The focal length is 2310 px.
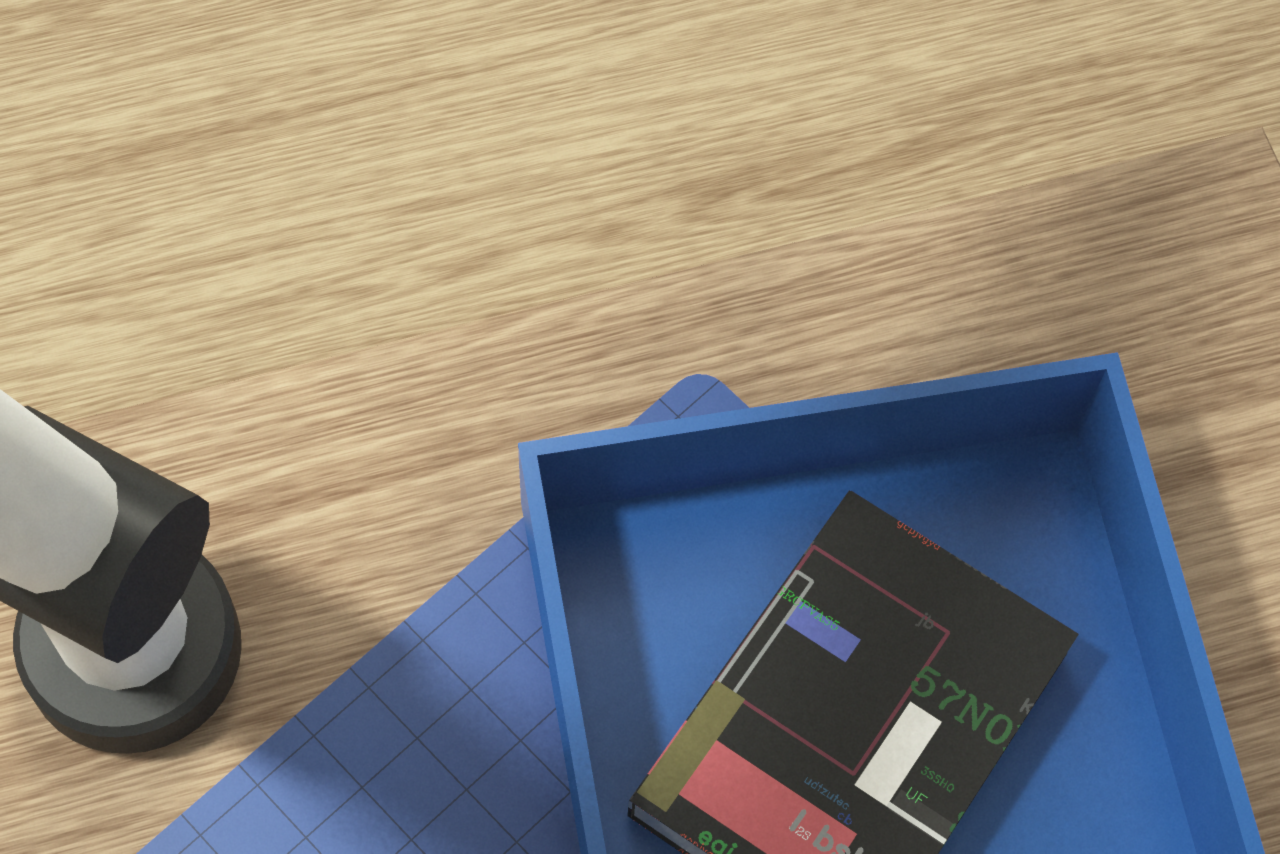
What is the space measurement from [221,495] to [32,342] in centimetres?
98.1

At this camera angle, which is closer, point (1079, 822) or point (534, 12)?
point (1079, 822)

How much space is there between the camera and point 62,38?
2230mm

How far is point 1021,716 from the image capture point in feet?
3.631

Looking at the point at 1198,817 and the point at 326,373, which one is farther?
the point at 326,373

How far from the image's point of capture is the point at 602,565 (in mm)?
1164

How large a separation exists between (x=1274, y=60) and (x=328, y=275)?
37.12 inches

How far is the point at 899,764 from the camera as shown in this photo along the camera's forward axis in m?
1.095

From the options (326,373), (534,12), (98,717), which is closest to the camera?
(98,717)

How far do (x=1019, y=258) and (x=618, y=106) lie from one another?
1.015 metres

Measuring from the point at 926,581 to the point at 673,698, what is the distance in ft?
0.450

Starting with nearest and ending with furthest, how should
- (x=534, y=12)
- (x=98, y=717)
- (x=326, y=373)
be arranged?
(x=98, y=717), (x=326, y=373), (x=534, y=12)

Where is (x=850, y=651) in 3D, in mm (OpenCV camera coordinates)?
(102, 109, 1118)

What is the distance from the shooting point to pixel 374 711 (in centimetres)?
113.2

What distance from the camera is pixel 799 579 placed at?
1.133 meters

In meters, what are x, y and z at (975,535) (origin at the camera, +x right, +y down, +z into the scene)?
(0.171, 0.055, 1.177)

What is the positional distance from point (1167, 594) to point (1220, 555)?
97mm

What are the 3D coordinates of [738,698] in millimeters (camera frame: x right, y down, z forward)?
(47, 130, 1106)

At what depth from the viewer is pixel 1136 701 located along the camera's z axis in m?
1.142

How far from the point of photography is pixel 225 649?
111.0 cm

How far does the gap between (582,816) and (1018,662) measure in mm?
232

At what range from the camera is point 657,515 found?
117.6 centimetres
